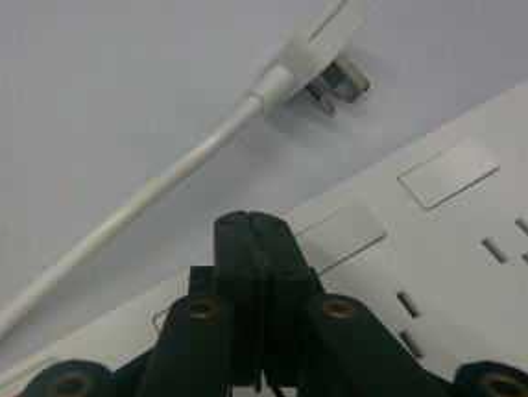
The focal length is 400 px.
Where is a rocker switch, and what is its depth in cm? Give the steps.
Pixel: (336, 237)
Opposite edges: (329, 217), (352, 255)
Size in pixels = sqrt((352 - 329)^2 + (255 - 217)^2) = 44 px
True size: about 1.3 cm
Depth = focal length * true size / size in pixels = 400 * 1.3 / 44 = 11.8 cm
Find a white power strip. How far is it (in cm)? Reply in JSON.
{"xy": [523, 185], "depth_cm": 12.3}
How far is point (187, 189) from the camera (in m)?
0.16
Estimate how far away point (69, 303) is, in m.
0.15
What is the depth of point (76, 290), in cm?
15.0
